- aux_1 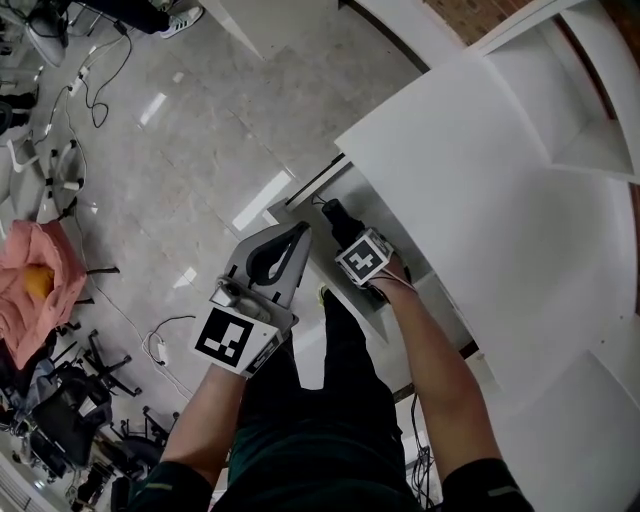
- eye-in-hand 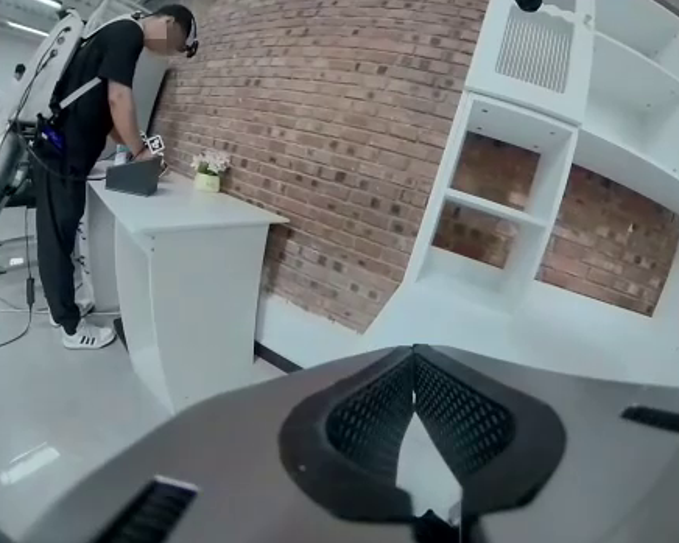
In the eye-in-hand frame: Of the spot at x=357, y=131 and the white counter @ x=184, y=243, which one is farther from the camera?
the spot at x=357, y=131
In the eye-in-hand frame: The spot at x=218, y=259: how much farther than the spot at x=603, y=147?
18.8in
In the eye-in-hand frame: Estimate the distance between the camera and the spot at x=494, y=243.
26.3in
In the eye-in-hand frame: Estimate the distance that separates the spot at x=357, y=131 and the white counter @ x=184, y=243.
26.7in
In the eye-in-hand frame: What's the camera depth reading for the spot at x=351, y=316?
38.4in
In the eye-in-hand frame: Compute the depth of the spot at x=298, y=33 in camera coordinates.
30.7in
